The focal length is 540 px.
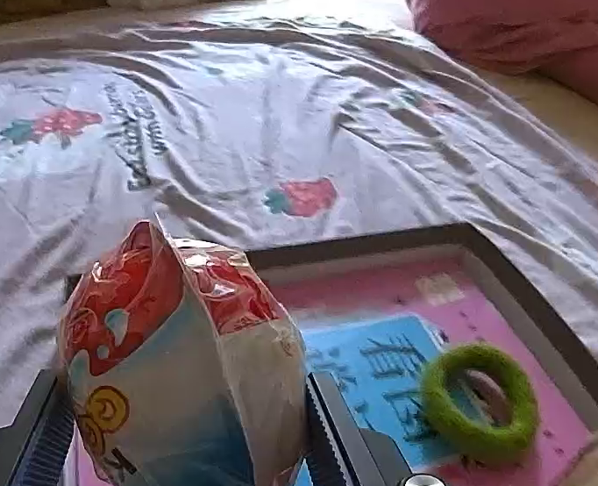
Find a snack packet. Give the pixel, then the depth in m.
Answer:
[178, 389], 0.089 m

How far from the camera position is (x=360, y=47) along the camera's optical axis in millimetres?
823

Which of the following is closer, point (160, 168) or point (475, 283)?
point (475, 283)

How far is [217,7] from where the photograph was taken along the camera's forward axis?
107.8 centimetres

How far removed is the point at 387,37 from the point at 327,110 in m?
0.29

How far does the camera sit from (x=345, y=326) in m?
0.35

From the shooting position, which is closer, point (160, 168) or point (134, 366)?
point (134, 366)

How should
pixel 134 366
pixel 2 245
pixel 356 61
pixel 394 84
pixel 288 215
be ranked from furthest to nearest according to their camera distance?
1. pixel 356 61
2. pixel 394 84
3. pixel 288 215
4. pixel 2 245
5. pixel 134 366

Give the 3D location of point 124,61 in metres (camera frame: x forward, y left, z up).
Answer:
(0.714, 0.243, 0.261)

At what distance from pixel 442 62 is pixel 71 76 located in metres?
0.53

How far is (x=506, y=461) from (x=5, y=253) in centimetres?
37.7

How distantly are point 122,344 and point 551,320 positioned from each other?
1.041 ft

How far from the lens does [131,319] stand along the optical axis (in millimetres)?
94

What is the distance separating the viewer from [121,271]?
3.98 inches

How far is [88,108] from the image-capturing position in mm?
590

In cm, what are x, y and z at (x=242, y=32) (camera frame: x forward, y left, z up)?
(82.7, 8.2, 34.1)

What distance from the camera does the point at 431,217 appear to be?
47.5 cm

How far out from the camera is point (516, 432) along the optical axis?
26.2 centimetres
